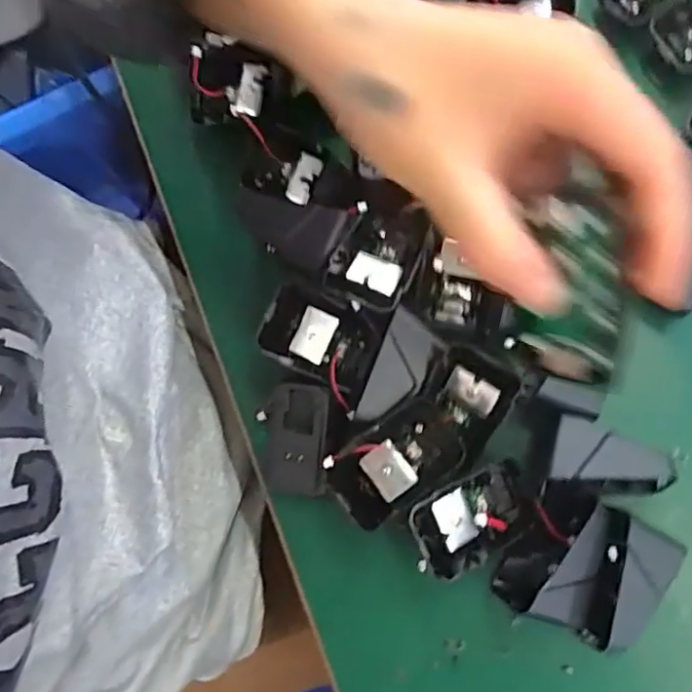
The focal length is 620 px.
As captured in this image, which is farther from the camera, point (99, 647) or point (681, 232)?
point (99, 647)

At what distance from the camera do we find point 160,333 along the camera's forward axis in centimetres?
39.7

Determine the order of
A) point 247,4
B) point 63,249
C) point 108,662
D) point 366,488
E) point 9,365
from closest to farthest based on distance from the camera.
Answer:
1. point 247,4
2. point 9,365
3. point 366,488
4. point 63,249
5. point 108,662

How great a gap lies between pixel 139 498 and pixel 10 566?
0.345 ft

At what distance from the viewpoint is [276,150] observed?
0.378 metres

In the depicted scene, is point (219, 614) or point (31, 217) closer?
point (31, 217)

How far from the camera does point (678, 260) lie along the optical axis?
194mm

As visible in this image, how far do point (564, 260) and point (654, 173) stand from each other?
3.6 cm

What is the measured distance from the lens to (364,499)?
1.049 feet

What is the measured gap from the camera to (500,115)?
183 mm

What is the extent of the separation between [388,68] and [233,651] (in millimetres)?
411

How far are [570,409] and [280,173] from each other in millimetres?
222

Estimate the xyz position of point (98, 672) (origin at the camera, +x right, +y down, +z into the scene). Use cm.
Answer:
(-16.0, 21.4, 41.1)

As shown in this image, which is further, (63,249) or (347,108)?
(63,249)

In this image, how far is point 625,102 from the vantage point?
0.176 m

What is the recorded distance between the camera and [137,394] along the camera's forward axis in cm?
38.3

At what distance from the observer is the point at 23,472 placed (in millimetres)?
281

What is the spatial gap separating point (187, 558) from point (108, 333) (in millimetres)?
155

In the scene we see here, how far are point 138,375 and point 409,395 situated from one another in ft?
0.560

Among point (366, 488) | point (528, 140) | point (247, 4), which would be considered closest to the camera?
point (528, 140)

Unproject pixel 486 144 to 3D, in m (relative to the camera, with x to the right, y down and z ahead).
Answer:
(0.043, -0.061, 0.187)

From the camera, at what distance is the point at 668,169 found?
7.14 inches

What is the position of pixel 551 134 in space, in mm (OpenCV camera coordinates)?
(62, -63, 183)
